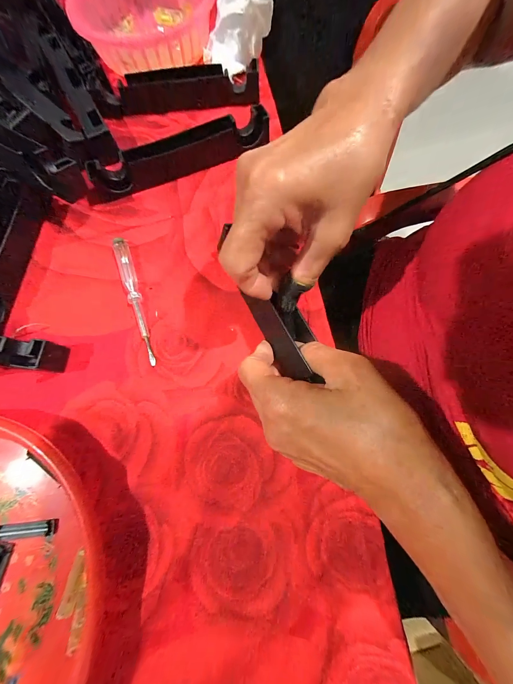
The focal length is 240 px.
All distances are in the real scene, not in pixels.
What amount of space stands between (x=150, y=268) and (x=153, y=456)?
0.179m

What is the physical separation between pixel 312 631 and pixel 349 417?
169 millimetres

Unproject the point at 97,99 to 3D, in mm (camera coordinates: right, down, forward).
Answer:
(-190, -290, 292)

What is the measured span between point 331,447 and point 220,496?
114mm

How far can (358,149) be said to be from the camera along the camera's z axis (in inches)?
5.20

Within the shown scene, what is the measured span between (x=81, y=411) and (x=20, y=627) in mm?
149

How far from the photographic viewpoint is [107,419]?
8.36 inches

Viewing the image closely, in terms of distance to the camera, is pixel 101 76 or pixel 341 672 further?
pixel 101 76

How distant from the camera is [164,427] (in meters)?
0.210

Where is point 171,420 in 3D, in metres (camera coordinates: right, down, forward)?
(-0.074, 0.068, 0.211)

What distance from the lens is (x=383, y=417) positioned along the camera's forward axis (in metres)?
0.126

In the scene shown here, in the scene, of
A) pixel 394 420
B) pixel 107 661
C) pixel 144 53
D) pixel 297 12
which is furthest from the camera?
pixel 297 12

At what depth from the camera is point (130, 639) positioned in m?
0.164

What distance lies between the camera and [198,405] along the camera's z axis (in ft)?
0.703

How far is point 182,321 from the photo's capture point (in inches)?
9.12

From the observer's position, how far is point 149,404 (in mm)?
215

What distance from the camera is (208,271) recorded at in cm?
24.5

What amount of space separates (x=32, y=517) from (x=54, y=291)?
0.196m

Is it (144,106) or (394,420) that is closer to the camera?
(394,420)

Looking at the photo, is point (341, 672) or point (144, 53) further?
point (144, 53)

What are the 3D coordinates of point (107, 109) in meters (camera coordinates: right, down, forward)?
(-0.182, -0.284, 0.299)

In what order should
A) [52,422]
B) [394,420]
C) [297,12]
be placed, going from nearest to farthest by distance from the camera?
[394,420] → [52,422] → [297,12]
